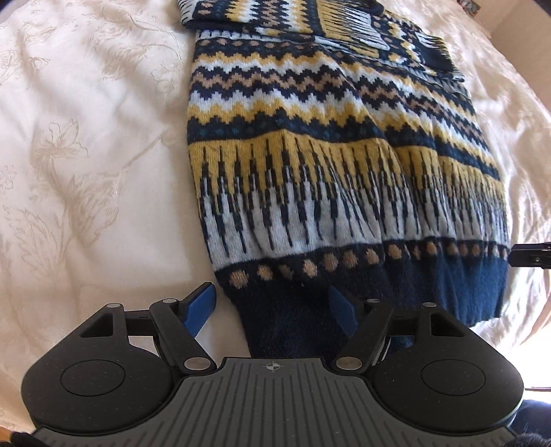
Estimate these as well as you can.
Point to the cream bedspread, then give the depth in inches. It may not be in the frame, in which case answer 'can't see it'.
(86, 138), 5.9 in
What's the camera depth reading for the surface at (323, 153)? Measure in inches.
6.9 in
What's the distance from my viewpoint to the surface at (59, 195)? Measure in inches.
5.2 in
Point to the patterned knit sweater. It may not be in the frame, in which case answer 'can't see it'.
(344, 155)
